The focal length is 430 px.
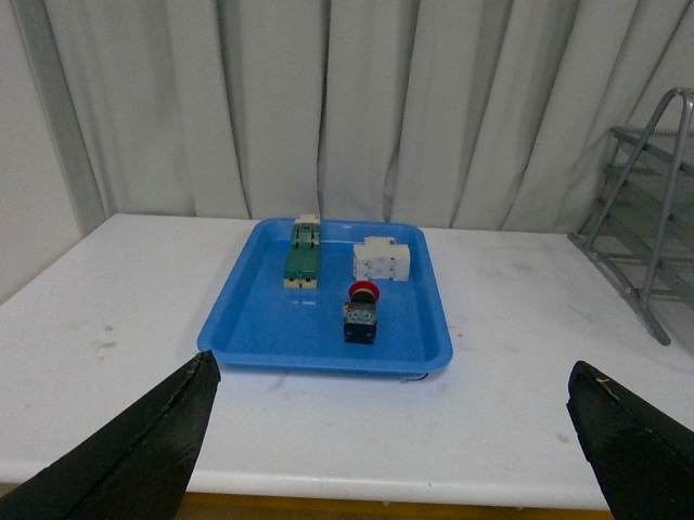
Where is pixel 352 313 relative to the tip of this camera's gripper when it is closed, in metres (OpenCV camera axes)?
(-0.002, 0.031, 0.384)

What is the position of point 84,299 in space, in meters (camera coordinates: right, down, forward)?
(-0.334, 0.042, 0.547)

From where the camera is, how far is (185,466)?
3.40 inches

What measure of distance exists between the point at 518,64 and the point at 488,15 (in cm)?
7.7

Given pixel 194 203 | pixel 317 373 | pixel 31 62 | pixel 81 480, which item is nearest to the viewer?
pixel 81 480

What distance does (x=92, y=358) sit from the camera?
1.510 feet

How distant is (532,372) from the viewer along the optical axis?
46.7cm

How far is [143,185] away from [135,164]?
0.124 ft

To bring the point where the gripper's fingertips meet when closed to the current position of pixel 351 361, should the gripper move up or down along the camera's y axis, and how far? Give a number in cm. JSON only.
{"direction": "down", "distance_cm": 7.2}

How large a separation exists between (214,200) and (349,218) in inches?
8.94

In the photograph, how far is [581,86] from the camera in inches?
23.39

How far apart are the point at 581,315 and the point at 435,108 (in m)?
0.344

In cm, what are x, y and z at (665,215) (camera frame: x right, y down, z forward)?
(38.0, -6.2, 51.1)

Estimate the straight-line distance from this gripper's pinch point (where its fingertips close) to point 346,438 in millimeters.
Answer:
314

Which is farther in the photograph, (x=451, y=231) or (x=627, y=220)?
(x=451, y=231)

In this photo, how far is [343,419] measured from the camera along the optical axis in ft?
1.325

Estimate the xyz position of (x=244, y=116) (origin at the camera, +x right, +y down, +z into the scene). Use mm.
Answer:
(-151, -221, 636)

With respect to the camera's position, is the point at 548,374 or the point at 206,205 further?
the point at 206,205

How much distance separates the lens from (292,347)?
0.484 metres

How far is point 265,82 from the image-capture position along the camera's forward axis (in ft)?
1.976

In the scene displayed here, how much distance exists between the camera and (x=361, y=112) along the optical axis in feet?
2.053

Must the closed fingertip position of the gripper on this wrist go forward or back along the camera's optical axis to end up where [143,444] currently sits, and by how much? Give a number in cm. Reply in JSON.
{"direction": "back", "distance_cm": 3.0}

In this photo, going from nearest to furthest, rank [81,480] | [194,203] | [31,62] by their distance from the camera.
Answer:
1. [81,480]
2. [31,62]
3. [194,203]

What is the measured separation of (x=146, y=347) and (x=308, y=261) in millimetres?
225

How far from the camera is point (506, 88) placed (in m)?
0.602

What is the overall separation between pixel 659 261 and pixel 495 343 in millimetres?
260

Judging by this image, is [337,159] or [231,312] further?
[337,159]
